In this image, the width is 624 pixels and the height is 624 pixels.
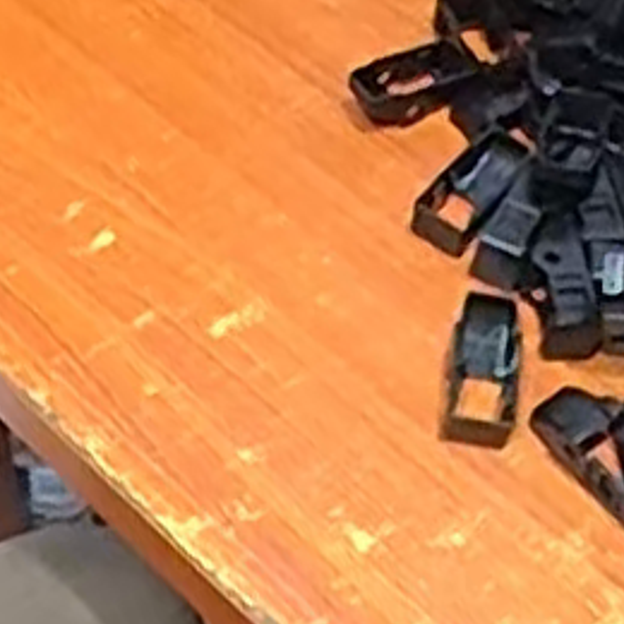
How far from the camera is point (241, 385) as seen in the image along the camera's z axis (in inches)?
18.77

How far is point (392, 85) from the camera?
554 millimetres

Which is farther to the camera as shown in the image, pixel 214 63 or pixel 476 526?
pixel 214 63

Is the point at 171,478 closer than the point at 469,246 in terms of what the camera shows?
Yes

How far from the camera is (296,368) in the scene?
48.3 cm

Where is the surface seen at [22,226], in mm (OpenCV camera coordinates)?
(-104, -31, 507)

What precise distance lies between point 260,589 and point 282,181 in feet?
0.55

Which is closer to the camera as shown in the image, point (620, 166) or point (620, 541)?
point (620, 541)

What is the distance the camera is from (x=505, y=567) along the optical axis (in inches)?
17.49

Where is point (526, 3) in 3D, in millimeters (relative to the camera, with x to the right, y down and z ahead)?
(87, -125, 577)

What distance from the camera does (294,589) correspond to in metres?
0.43

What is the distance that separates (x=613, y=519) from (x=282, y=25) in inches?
9.82

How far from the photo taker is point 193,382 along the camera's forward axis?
1.557 feet

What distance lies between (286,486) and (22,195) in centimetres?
15.1

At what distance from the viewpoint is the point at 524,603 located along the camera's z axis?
0.44 meters

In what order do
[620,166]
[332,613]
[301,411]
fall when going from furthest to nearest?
[620,166], [301,411], [332,613]

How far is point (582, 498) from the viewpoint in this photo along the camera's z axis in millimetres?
464

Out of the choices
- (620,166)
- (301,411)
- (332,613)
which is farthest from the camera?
(620,166)

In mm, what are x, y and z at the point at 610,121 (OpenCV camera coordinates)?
(109, -70, 524)

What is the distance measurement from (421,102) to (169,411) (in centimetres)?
17.0

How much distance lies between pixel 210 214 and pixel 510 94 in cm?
13.0

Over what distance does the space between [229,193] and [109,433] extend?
113mm

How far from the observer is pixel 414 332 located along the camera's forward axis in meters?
0.49
